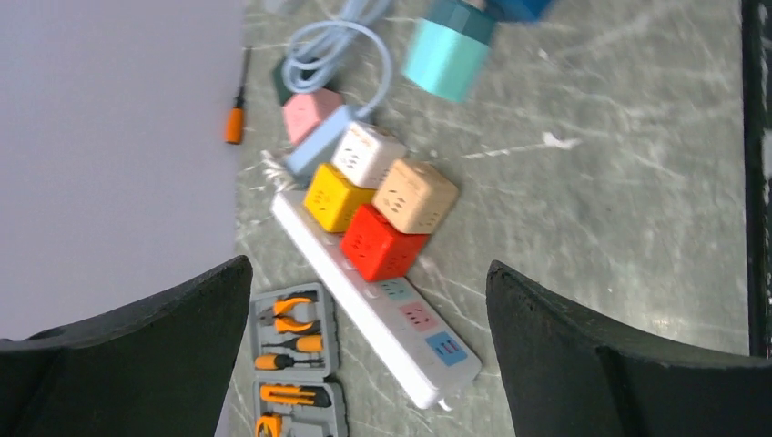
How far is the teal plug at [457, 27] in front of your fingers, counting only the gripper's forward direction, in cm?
About 11.0 centimeters.
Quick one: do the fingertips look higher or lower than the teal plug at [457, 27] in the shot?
Lower.
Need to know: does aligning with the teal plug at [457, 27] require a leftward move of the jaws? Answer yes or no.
no
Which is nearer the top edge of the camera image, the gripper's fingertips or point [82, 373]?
The gripper's fingertips.
